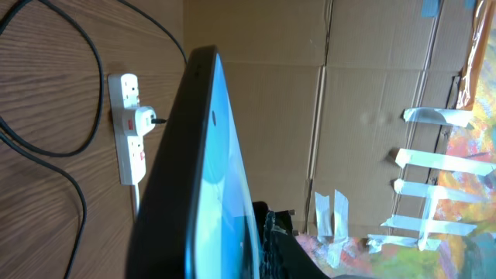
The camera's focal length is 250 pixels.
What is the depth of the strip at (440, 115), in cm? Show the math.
Physical size ≈ 20.0 cm
Opposite edges: (404, 112), (470, 119)
Apparent size = √((470 - 404)² + (119 - 112)²) = 66 px
Depth = focal length × physical size / apparent size = 250 × 20.0 / 66 = 75.8 cm
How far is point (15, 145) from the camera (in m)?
0.270
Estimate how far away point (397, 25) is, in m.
0.732
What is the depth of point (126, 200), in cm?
50.1
